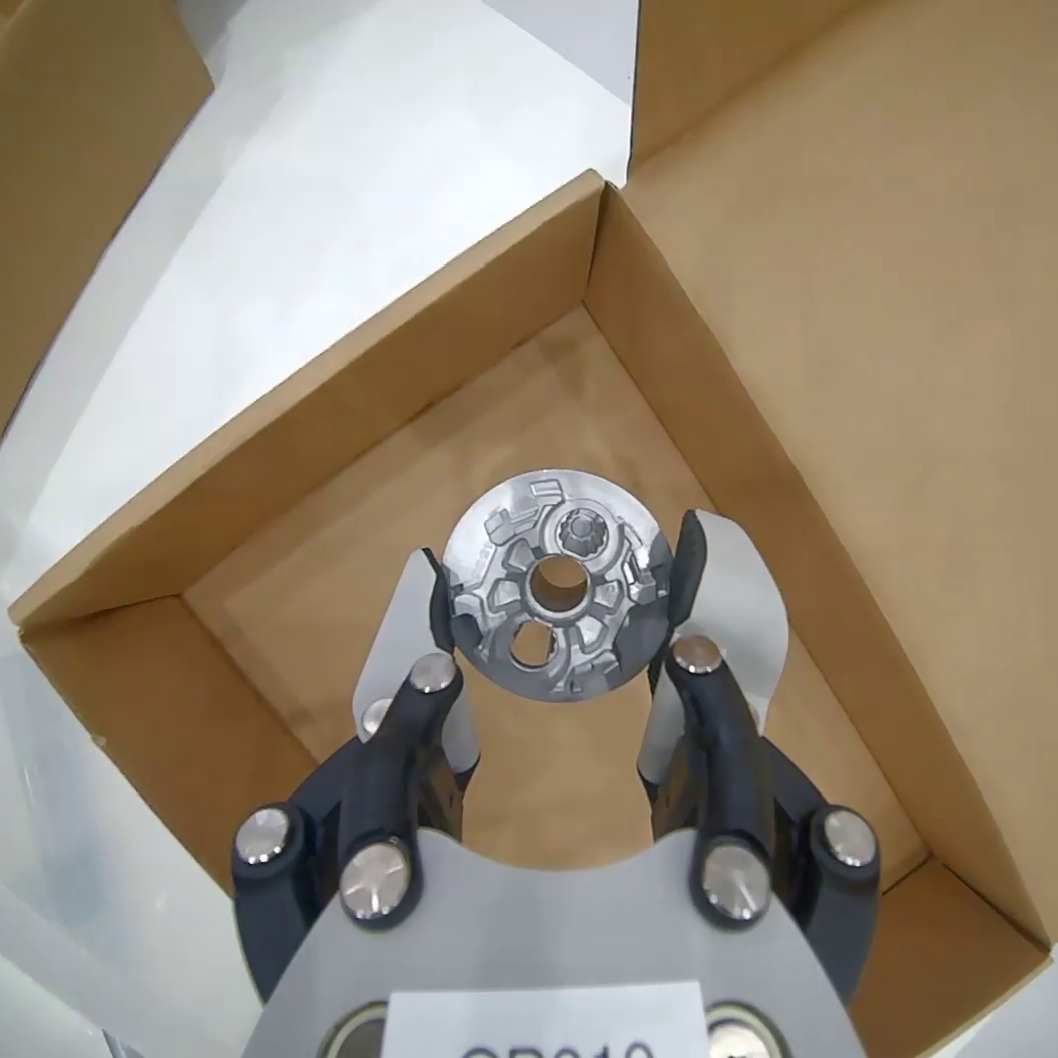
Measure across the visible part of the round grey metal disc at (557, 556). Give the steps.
Real size ≈ 5.9 cm
Edges: (557, 469), (557, 702)
Size in the image = 702 - 469 = 233 px
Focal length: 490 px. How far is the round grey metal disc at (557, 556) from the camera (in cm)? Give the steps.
Depth = focal length · real size / size in the image = 490 · 5.9 / 233 = 12.4 cm
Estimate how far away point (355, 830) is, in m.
0.064
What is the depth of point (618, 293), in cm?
16.4
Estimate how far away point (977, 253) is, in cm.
11.6
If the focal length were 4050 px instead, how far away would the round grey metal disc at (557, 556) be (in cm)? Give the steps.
Depth = focal length · real size / size in the image = 4050 · 5.9 / 233 = 102.6 cm
